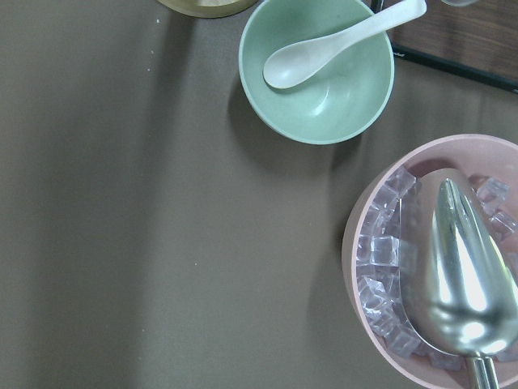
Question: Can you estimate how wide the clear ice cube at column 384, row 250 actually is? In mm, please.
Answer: 24

